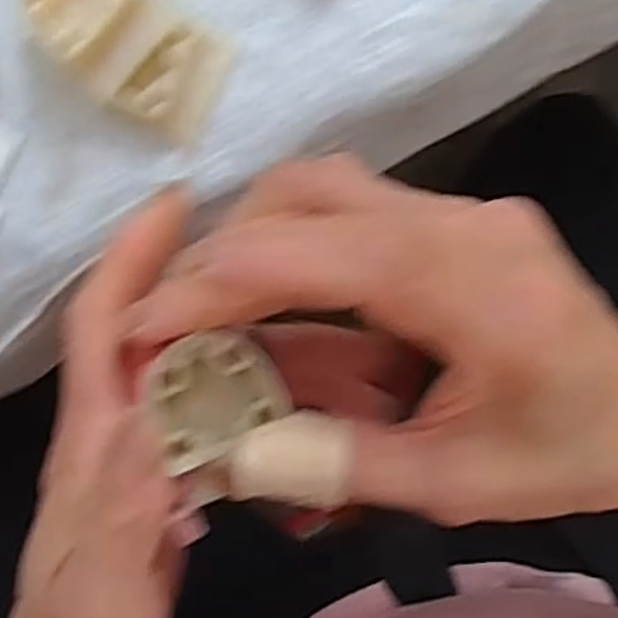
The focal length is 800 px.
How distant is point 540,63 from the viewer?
1.049ft

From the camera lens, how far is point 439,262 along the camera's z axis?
151mm

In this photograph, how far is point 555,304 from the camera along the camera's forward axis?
0.520ft

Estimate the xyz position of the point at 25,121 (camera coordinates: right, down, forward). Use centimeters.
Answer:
(-9.6, -6.3, 26.9)

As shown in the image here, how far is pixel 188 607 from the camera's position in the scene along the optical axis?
396 mm

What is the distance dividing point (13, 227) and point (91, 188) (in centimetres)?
3.1

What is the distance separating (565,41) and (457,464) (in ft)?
0.644

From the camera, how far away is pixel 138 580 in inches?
7.14

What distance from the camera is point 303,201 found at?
188mm

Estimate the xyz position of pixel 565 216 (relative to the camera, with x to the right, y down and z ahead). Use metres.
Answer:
(0.178, -0.063, 0.581)

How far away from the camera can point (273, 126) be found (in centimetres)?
27.3

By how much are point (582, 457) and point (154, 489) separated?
0.309ft

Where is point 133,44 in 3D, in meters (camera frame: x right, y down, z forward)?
(-0.055, -0.082, 0.251)

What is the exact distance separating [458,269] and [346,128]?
0.139 metres

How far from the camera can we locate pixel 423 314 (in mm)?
152

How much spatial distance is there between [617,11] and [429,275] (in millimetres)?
205

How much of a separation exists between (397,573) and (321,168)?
9.11 inches

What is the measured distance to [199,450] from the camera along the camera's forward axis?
18.6cm
